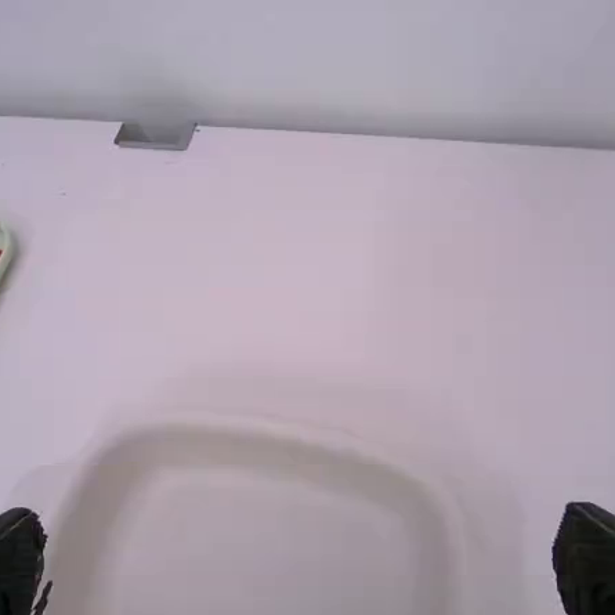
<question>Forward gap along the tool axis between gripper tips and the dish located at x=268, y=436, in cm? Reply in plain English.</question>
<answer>Counting only the direction the gripper points, the dish located at x=268, y=436 is ahead of the jaw tips by 15.3 centimeters.</answer>
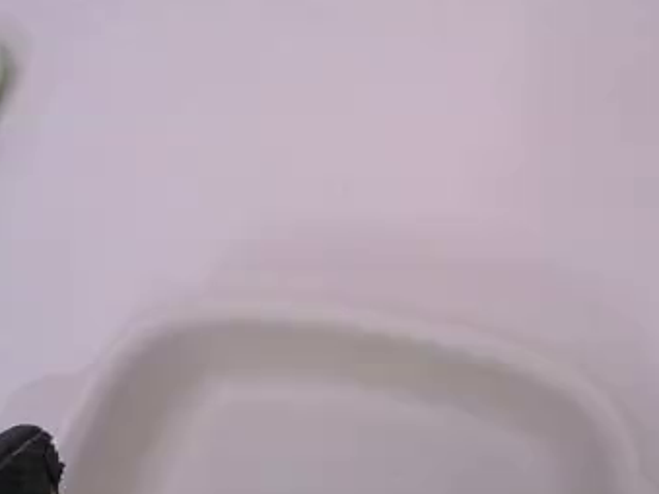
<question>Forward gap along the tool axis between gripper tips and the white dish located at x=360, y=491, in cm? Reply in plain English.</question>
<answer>Counting only the direction the gripper points, the white dish located at x=360, y=491 is ahead of the jaw tips by 12.8 centimeters.</answer>
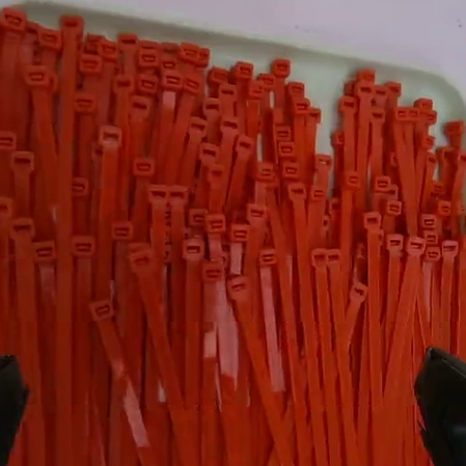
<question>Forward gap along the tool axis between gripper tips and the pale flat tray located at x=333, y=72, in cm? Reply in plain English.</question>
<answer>Counting only the direction the gripper points, the pale flat tray located at x=333, y=72 is ahead of the jaw tips by 16.5 centimeters.</answer>
